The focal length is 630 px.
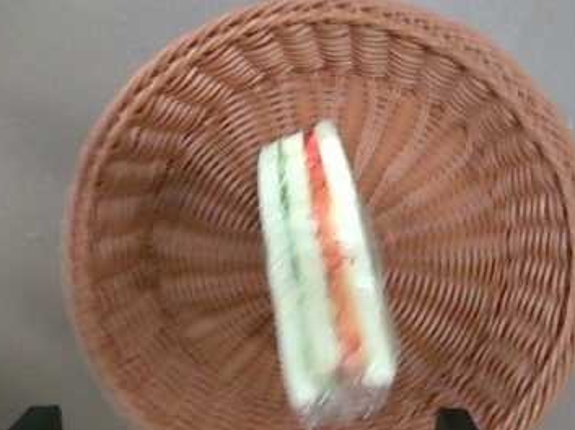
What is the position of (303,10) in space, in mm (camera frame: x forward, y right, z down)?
(320, 8, -103)

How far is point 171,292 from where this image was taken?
0.398 meters

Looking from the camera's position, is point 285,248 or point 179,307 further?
point 179,307

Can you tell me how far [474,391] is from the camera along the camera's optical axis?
0.374 meters

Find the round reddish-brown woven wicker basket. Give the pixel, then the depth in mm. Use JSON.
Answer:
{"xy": [492, 142], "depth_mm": 355}

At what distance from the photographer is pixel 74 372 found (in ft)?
1.402

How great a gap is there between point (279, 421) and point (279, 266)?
0.468 ft

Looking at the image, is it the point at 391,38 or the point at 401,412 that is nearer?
the point at 391,38

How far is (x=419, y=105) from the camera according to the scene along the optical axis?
1.208 ft

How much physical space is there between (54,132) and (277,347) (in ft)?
0.637

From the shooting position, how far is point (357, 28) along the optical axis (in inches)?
12.83

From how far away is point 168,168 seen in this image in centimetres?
38.4

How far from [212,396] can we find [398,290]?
13.5 centimetres

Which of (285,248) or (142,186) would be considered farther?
(142,186)

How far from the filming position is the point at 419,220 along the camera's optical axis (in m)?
0.372

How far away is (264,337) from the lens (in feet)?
1.300

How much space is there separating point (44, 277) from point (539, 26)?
34.5cm

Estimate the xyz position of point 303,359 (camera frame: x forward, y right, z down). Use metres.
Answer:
(0.280, 0.007, 0.064)
